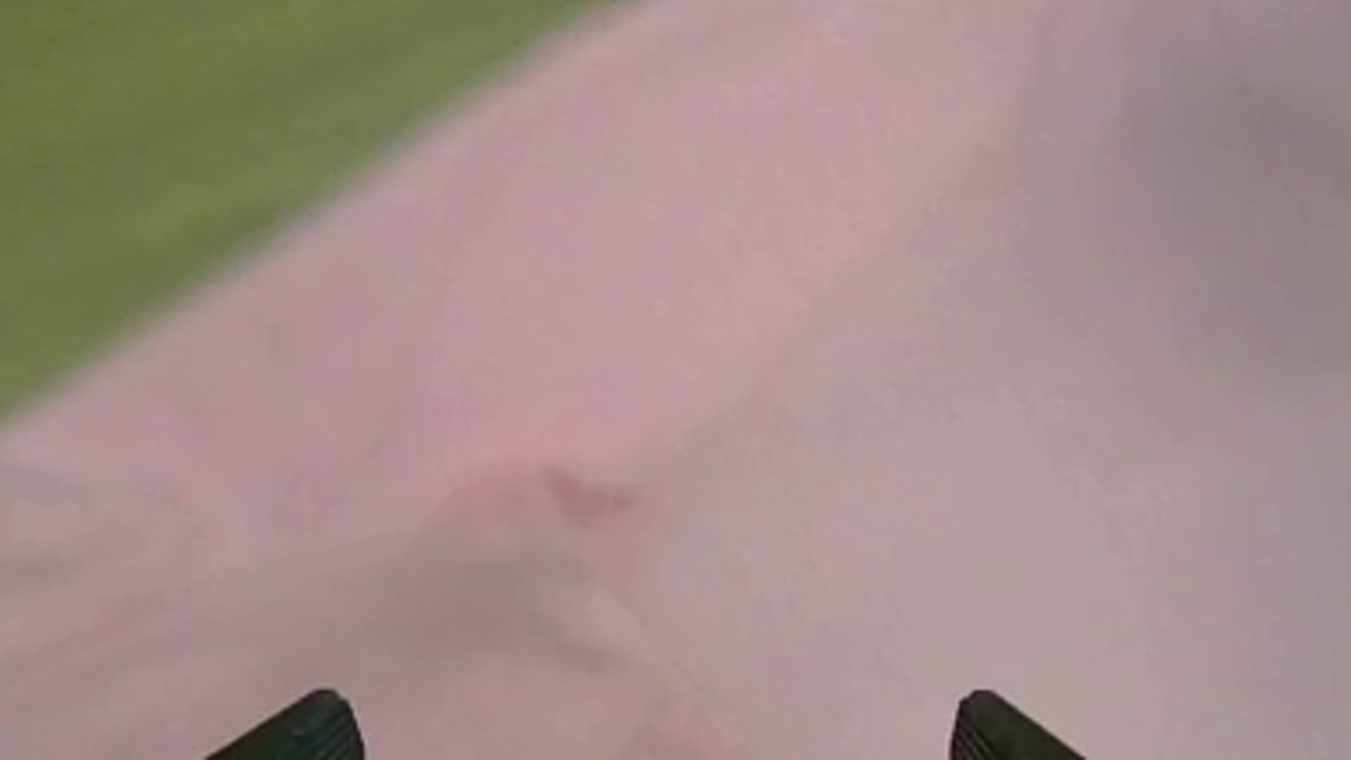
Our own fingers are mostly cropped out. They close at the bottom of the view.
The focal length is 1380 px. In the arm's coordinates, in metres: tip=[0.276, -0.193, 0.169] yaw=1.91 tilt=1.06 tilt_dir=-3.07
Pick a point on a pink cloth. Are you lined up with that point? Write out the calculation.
Pink cloth: at (1051, 274)
Where the gripper would land if lowered vertically: (370, 727)
Gap right in the picture ≈ 0.181 m
Gap up in the picture ≈ 0.122 m
Picture right, in the arm's axes = (cos(yaw), sin(yaw)) = (cos(1.91), sin(1.91)) = (-0.333, 0.943)
Picture up, in the arm's axes = (-sin(yaw), cos(yaw)) = (-0.943, -0.333)
Move = gap right × picture right + gap up × picture up = 0.181 × (-0.333, 0.943) + 0.122 × (-0.943, -0.333) = (-0.175, 0.130) m
Goal = tip + move = (0.276, -0.193) + (-0.175, 0.130) = (0.101, -0.063) m
Length of the move = √((-0.175)² + 0.130²) = 0.218 m
Lined up (within 0.02 m)? 0.218 ≥ 0.02, so no
